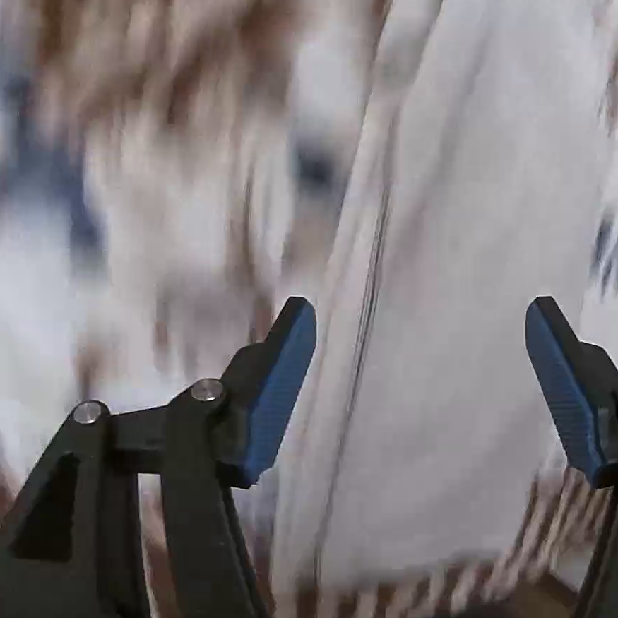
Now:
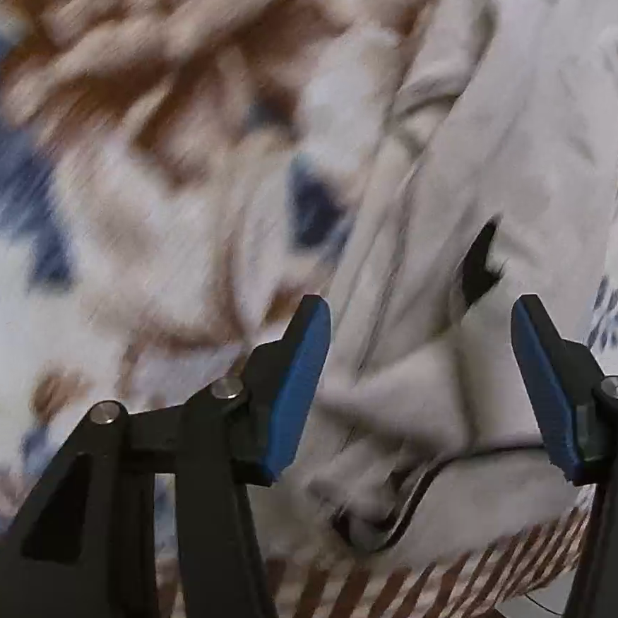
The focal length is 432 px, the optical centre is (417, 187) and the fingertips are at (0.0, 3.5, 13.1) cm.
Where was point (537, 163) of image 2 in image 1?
[515, 119]
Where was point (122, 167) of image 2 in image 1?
[141, 150]
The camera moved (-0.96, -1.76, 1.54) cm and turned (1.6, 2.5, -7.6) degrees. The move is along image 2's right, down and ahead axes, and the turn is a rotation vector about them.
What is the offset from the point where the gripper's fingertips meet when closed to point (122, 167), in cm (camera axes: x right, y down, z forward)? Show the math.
Same point in image 1: (141, 150)
Lens distortion: too large to triangulate
Estimated depth ~ 12.1 cm
Right of the camera ~ -10.0 cm
Down from the camera ~ -0.7 cm
From the fingertips = (right, down, depth) - fingertips = (-10.0, -0.7, 12.1) - (0.0, 3.5, 13.1) = (-10.0, -4.2, -1.0) cm
If I closed now, would that point be between the fingertips? no
